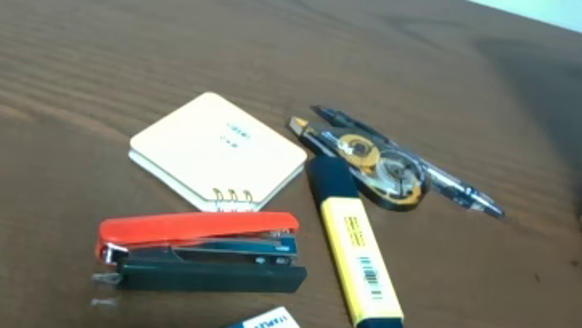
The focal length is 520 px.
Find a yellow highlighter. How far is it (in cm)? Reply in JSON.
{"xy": [377, 315], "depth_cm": 25.2}
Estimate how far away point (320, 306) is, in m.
0.266
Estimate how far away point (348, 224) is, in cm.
28.8
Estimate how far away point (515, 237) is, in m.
0.337
